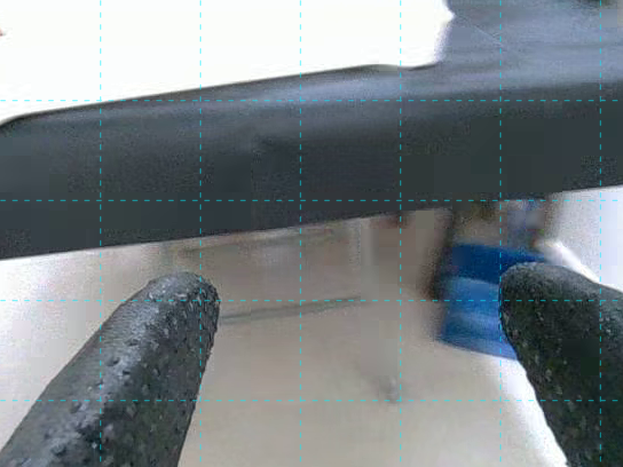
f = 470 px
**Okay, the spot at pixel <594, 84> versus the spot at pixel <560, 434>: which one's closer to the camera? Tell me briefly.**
The spot at pixel <560, 434> is nearer.

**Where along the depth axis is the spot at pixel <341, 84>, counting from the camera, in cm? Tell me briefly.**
It's roughly 37.6 cm from the lens.

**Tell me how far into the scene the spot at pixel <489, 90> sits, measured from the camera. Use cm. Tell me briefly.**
Estimated at 37.2 cm.

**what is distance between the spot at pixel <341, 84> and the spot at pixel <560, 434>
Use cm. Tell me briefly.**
Estimated: 33.7 cm.

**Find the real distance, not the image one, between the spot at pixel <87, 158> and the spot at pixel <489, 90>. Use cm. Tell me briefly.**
31.6 cm

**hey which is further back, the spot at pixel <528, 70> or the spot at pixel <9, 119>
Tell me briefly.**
I'd go with the spot at pixel <528, 70>.

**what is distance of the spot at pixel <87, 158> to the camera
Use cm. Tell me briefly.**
35.4 cm from the camera.

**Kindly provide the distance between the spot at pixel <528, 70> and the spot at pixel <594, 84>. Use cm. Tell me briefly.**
Looks like 5.5 cm.

